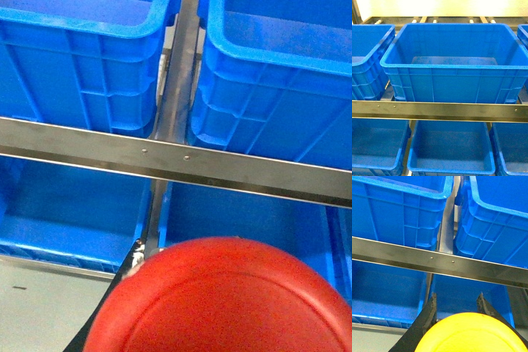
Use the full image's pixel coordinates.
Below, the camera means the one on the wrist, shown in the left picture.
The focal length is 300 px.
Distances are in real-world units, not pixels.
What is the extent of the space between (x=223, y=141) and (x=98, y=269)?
0.58 metres

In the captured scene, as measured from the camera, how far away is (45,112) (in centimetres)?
35.4

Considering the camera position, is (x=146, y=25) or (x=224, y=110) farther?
(x=224, y=110)

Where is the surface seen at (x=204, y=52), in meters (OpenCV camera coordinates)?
(0.027, -0.120, 0.290)

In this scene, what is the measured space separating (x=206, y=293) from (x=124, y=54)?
0.809 ft

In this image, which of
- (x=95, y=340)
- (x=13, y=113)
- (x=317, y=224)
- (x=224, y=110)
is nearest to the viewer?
(x=95, y=340)

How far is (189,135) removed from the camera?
0.39 m

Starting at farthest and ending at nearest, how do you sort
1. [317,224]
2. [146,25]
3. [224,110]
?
[317,224] > [224,110] > [146,25]

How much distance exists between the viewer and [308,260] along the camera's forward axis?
799 mm

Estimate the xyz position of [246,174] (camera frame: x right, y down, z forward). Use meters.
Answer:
(0.096, -0.002, 0.412)

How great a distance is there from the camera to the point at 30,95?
0.33 meters

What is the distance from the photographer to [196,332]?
7.8 cm

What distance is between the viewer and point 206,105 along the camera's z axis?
0.33 meters

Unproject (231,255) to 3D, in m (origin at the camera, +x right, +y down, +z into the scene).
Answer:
(0.017, 0.024, 0.089)

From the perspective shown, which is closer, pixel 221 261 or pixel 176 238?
pixel 221 261

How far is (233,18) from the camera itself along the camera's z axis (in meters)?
0.54

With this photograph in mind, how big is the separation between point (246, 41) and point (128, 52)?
1.051 ft

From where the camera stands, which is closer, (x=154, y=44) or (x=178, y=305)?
(x=178, y=305)

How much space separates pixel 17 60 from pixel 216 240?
291 mm

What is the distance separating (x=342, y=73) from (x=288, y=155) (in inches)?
5.19

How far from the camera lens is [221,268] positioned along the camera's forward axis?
8.7 cm

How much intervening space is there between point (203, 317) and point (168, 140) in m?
0.31

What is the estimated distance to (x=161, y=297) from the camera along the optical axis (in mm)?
81
